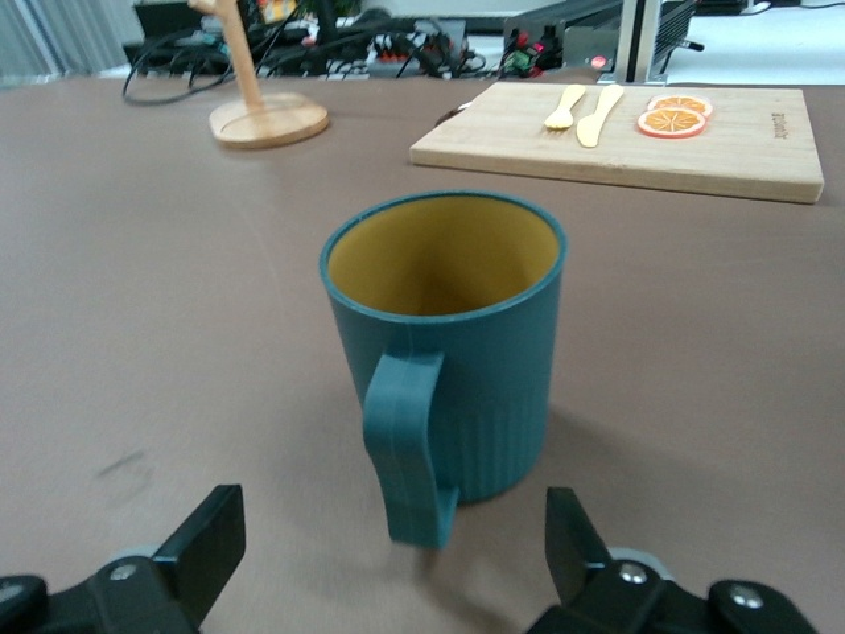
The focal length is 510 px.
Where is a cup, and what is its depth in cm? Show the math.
Position in the image: (441, 280)
Edge pixels: (427, 193), (503, 490)
Apparent size = sqrt((503 - 427)^2 + (490 - 193)^2) = 307 px
Actual size ≈ 12.0 cm
Depth = focal length * actual size / apparent size = 510 * 12.0 / 307 = 19.9 cm
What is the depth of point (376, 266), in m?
0.200
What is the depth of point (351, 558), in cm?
18.8
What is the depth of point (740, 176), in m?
0.377
